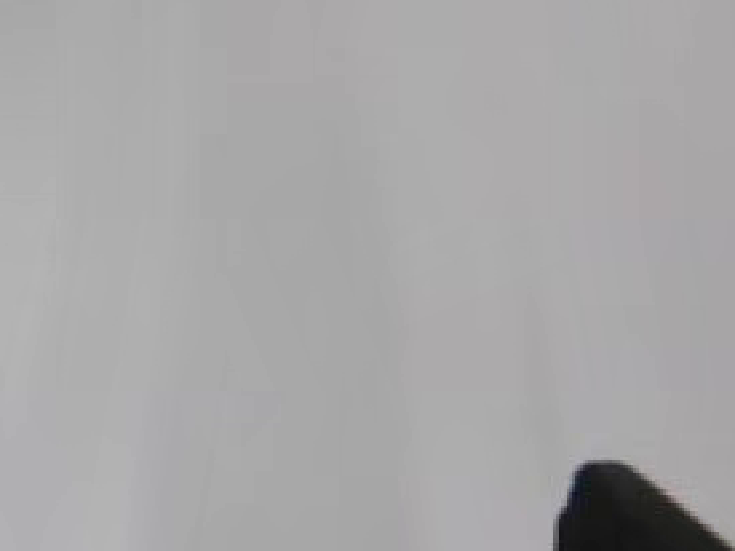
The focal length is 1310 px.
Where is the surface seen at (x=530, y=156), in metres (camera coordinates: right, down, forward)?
(0.046, -0.034, 0.384)

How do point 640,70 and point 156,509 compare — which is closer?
point 156,509

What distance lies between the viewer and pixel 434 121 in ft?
1.272

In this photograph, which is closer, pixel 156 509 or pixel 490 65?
pixel 156 509

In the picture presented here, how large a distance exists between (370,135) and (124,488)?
0.428 feet

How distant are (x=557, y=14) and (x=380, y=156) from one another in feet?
0.271

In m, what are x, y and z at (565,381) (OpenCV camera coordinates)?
(0.050, 0.027, 0.342)

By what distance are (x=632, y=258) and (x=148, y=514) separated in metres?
0.150

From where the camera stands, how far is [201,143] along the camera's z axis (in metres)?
0.374

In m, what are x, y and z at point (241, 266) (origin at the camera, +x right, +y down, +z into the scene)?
(-0.034, -0.003, 0.351)

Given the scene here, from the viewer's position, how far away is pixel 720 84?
408 millimetres

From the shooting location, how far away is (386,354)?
0.341 meters

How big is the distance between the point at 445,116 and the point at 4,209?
0.130m

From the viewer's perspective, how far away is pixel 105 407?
1.058ft

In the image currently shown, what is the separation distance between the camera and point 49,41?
39.0 centimetres

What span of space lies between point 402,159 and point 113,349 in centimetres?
10.2

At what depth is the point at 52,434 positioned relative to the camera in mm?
317

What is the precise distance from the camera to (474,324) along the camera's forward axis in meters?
0.349

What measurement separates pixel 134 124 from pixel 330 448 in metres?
0.116

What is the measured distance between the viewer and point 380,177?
37.3 cm
